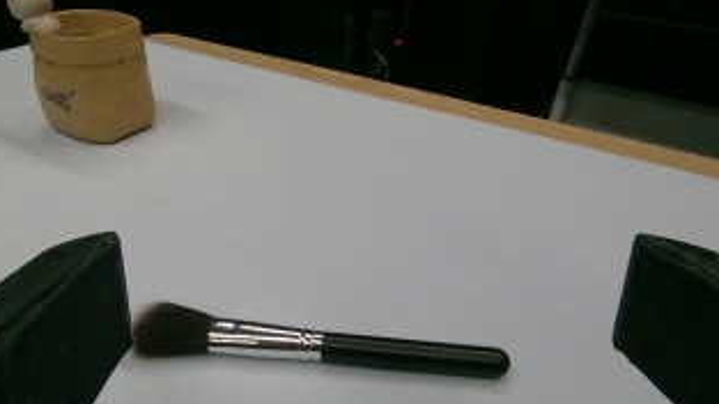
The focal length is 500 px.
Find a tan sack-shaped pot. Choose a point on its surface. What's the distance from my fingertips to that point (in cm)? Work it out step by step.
Where the fingertips would meet: pixel (364, 258), depth ≈ 11.2 cm
Tan sack-shaped pot: pixel (95, 88), depth ≈ 33.9 cm
Forward = object depth - fingertip depth = 33.9 - 11.2 = 22.7 cm
Right of the fingertips ≈ -16.5 cm
Down from the fingertips ≈ -10.2 cm
Distance = √(forward² + right² + down²) = √(22.7² + (-16.5)² + (-10.2)²) = 29.9 cm
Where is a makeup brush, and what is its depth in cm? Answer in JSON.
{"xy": [175, 331], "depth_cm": 19.6}
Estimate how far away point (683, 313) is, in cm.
7.8
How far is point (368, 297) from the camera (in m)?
0.237
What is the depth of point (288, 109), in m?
0.427
